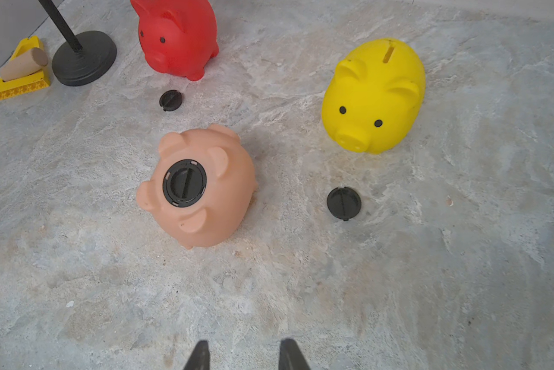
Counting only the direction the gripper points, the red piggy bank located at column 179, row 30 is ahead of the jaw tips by 37 centimeters.
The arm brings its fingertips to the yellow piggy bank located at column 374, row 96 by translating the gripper 12 centimeters to the right, 3 centimeters up and 23 centimeters forward.
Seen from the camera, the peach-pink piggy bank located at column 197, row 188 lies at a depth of 27 centimeters.
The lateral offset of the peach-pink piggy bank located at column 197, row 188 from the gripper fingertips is 5 centimeters to the left.
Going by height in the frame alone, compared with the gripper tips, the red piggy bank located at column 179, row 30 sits higher.
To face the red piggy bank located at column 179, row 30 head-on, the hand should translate 9 centimeters to the left and 9 centimeters up.
